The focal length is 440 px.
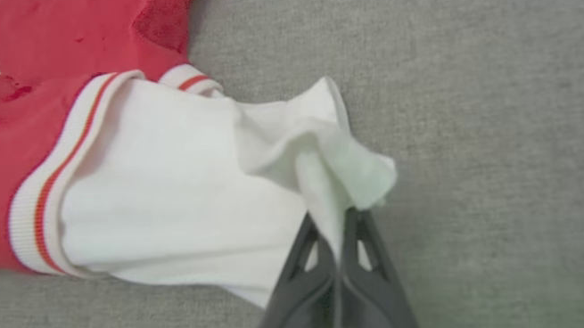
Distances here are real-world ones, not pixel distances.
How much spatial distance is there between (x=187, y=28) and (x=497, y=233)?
15.5cm

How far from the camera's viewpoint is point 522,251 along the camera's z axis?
0.360 ft

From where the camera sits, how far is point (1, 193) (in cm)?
15.1

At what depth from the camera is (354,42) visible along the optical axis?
0.543ft

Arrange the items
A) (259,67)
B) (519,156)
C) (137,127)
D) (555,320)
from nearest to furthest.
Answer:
(555,320), (519,156), (137,127), (259,67)

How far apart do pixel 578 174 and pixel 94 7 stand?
22.6 centimetres

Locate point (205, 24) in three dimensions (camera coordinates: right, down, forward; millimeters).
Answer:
(-38, -61, 200)

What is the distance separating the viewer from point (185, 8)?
0.204 m

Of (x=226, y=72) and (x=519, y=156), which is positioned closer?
(x=519, y=156)

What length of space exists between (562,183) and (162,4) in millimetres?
171

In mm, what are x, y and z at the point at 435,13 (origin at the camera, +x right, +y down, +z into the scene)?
(53, -56, 161)

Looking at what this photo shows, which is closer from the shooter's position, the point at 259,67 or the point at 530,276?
the point at 530,276

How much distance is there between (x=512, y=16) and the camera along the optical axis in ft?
0.489

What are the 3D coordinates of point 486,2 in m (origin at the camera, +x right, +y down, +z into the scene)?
(0.071, -0.060, 0.156)

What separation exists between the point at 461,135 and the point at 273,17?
97mm

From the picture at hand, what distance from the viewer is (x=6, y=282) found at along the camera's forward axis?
162mm

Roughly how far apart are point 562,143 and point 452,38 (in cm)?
5.4

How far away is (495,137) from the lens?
0.128 metres

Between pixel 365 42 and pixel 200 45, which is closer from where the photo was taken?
pixel 365 42

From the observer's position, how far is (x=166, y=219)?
13.0 cm

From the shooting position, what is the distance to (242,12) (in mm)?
196

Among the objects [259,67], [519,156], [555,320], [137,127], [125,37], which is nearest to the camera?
[555,320]

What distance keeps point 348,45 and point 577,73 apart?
7.9 cm
